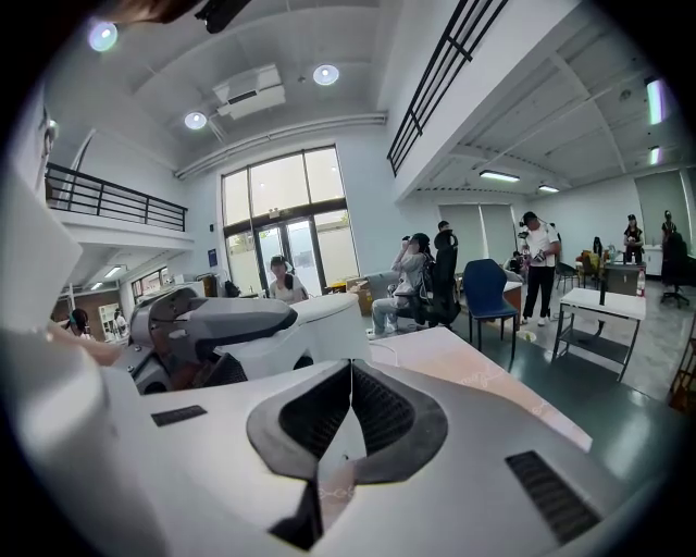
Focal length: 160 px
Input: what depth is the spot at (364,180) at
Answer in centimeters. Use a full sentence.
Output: Seen from the camera, the spot at (364,180) lies at a depth of 379.1 centimeters.
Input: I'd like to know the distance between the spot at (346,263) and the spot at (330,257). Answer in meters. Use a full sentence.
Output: The distance from the spot at (346,263) to the spot at (330,257) is 0.448 meters.
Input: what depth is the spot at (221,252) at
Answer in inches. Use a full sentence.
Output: The spot at (221,252) sits 145.5 inches from the camera.
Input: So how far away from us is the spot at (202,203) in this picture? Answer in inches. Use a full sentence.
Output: The camera sees the spot at (202,203) at a depth of 140.5 inches.
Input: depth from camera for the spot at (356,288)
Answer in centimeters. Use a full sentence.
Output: Along the camera's viewing axis, the spot at (356,288) is 332.2 centimeters out.
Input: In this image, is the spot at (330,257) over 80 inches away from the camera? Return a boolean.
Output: True
